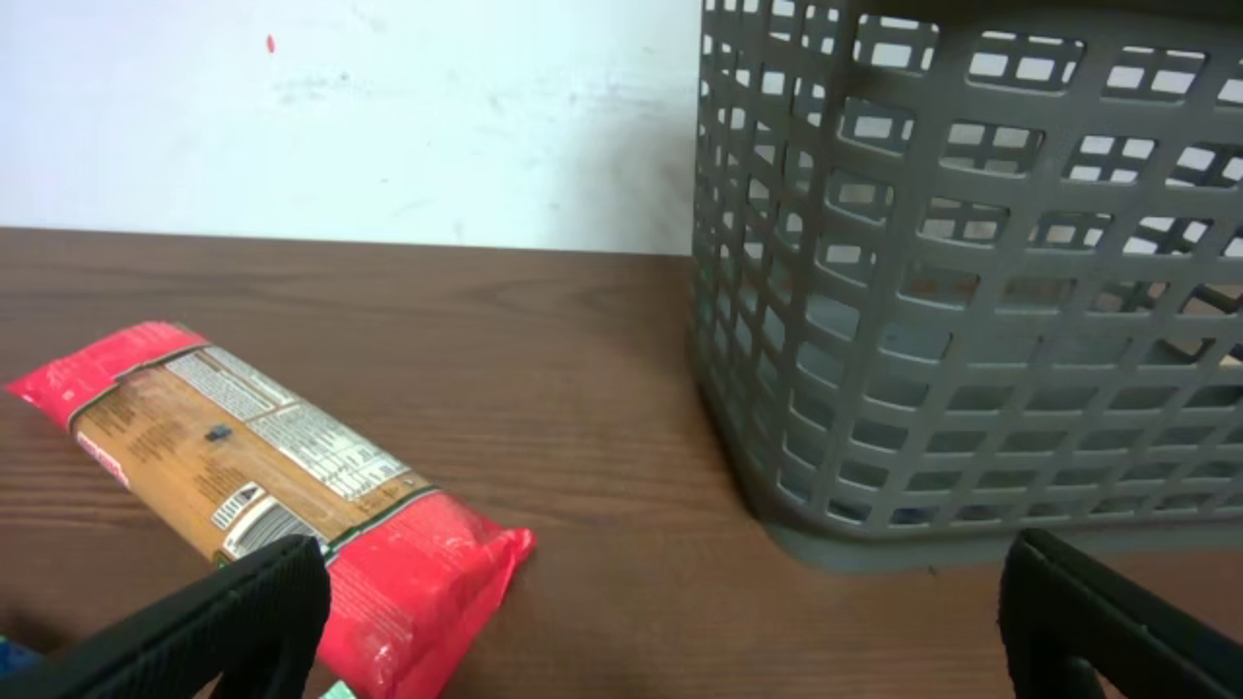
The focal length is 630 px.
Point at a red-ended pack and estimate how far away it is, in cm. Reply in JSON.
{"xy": [272, 494], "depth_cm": 28.1}
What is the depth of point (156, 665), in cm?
6.3
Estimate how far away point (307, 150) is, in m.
0.552
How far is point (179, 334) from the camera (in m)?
0.370
